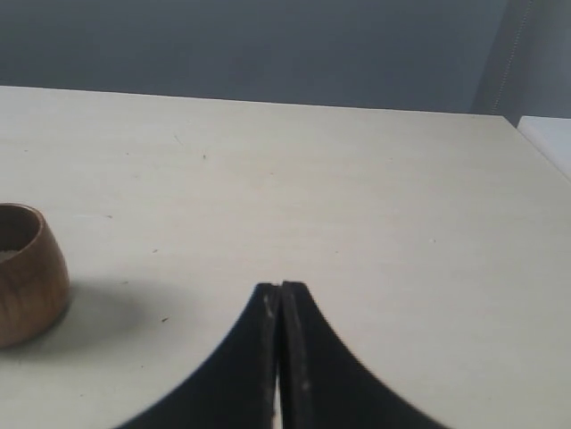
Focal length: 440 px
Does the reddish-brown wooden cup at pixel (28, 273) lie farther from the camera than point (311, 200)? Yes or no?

no

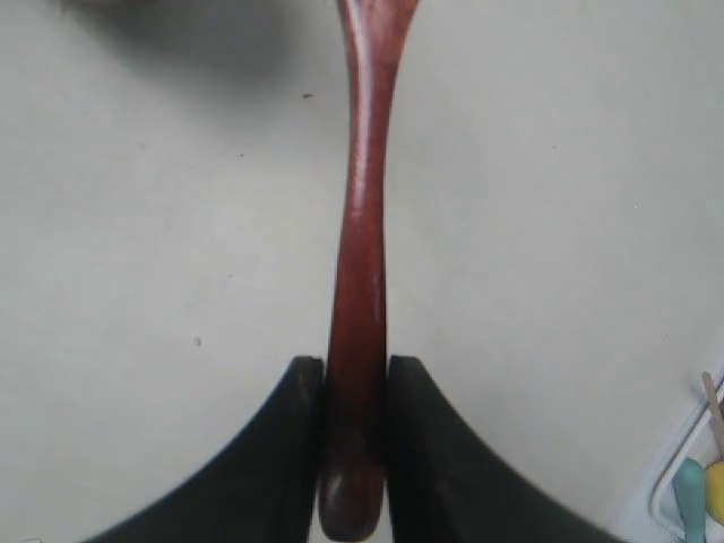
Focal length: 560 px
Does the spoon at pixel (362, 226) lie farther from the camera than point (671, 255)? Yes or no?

no

